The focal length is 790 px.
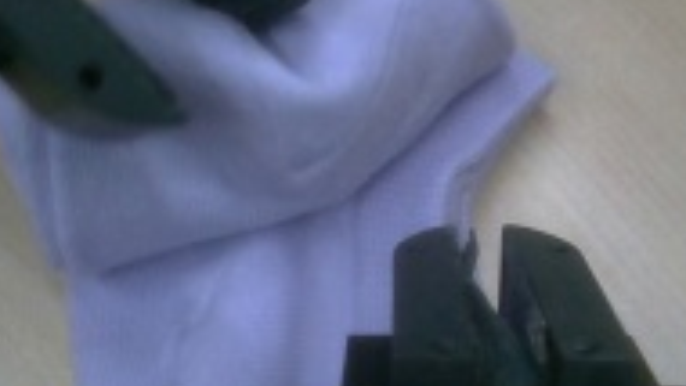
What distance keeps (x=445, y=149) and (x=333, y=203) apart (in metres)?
0.024

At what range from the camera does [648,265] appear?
0.134 meters

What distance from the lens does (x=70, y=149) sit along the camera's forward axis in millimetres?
131

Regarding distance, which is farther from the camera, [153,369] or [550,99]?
[550,99]

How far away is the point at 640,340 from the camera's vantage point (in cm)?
12.9

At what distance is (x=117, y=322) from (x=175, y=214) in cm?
2.2

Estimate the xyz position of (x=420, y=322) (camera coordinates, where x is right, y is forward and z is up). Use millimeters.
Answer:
(8, 75, -13)

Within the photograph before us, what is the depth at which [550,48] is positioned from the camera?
0.505 feet

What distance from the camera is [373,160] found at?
0.129m

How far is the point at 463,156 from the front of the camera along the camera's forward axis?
137 millimetres

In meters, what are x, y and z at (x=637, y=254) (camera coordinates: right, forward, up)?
(0.052, 0.135, -0.011)

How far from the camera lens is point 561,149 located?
5.71 inches

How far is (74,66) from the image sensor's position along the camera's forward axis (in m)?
0.091

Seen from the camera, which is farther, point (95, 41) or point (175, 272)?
point (175, 272)

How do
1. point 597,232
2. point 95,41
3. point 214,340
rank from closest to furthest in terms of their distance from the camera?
1. point 95,41
2. point 214,340
3. point 597,232

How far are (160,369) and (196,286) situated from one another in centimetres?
1.4

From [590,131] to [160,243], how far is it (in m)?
0.080

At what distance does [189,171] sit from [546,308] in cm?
7.3

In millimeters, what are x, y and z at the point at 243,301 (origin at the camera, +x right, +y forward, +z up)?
(-14, 117, -16)

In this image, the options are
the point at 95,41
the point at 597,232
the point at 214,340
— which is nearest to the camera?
the point at 95,41

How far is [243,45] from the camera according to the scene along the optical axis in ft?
0.405

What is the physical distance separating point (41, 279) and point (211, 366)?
54 mm

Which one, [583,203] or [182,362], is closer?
[182,362]
